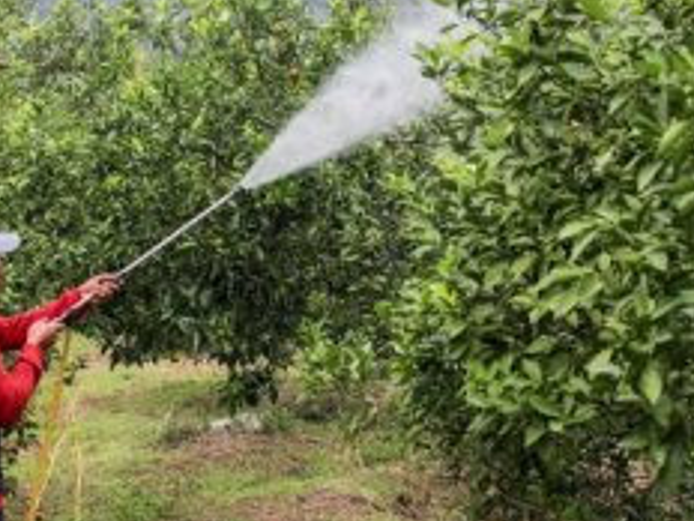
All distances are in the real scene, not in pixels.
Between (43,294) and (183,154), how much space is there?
5.51 feet

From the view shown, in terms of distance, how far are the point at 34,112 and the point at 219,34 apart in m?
2.77

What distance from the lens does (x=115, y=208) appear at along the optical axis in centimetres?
1000

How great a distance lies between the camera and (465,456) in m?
7.75

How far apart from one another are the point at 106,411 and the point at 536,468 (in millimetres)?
13071

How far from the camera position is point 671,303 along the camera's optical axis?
324cm

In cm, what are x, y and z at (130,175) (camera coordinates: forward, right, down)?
(997, -175, -69)

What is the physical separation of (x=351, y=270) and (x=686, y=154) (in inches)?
282

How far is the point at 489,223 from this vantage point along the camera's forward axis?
19.5ft

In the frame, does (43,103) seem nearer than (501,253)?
No

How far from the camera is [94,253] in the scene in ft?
32.8

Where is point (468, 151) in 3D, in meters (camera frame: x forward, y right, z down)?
(6.71, 0.65, -0.59)

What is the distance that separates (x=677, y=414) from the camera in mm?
3567

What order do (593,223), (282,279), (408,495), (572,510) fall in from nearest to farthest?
1. (593,223)
2. (572,510)
3. (282,279)
4. (408,495)

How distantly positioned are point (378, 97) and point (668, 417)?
6.09 meters

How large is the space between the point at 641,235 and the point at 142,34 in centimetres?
753

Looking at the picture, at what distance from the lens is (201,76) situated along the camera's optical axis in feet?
32.3

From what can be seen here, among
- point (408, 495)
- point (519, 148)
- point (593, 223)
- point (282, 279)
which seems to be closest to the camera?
point (593, 223)

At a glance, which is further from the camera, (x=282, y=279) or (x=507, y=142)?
(x=282, y=279)

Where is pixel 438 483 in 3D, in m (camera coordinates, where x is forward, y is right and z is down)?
(13.03, 0.94, 2.31)

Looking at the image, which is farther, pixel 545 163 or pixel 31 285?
pixel 31 285

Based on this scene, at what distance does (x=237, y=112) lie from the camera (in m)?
9.85

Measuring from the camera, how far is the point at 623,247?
4.38m
